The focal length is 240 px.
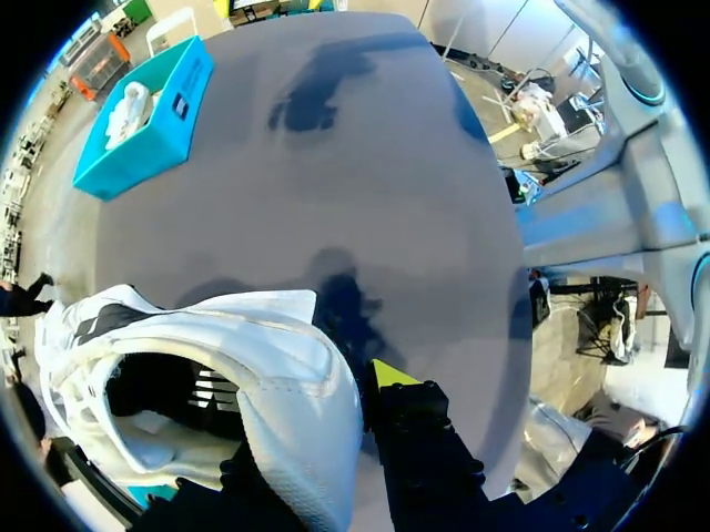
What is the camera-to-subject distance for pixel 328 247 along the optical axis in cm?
35.4

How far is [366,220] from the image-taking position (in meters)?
0.362

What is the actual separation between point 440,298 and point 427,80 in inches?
20.18

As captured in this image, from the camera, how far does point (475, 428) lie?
0.345m

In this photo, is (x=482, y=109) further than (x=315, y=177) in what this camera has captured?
Yes

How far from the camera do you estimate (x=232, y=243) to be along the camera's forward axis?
13.48 inches

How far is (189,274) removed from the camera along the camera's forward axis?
0.331 m

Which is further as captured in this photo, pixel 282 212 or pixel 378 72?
pixel 378 72

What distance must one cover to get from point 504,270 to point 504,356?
165 millimetres

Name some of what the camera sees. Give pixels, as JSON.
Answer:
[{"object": "shoe", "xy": [223, 367]}]

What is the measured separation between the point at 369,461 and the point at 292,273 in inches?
14.46

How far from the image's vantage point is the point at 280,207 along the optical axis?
1.160ft

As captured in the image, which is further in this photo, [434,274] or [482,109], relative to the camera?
[482,109]

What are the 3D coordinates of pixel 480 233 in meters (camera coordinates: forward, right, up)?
(0.378, 0.232, 0.069)

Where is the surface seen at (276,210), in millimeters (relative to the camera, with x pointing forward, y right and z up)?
(353, -122, 98)

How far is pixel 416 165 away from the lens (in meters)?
0.379

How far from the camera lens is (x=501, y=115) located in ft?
4.392

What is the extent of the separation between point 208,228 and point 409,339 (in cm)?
38.2
